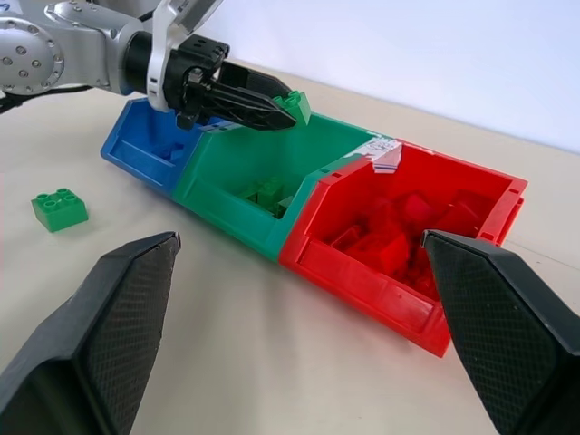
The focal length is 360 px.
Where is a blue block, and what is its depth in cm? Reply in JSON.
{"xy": [154, 142], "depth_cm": 40.1}
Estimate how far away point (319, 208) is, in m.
0.256
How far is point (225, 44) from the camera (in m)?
0.297
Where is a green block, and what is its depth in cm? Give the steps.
Position in the image: (59, 210)
Edges: (36, 216), (83, 201)
Size in pixels = sqrt((83 - 36)^2 + (216 - 201)^2) = 49 px
True size ≈ 4.3 cm
Depth = focal length * true size / size in pixels = 360 * 4.3 / 49 = 31.6 cm
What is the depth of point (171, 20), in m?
0.247
